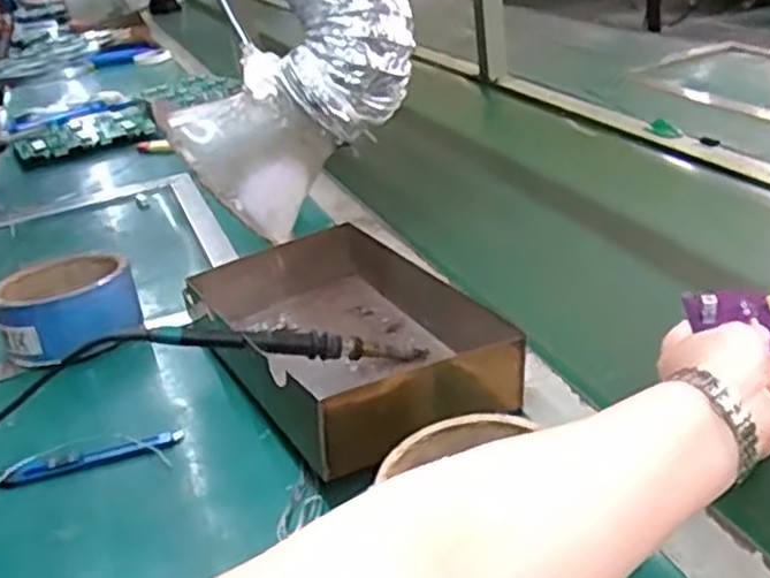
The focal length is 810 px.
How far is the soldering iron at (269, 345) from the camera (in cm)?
62.1
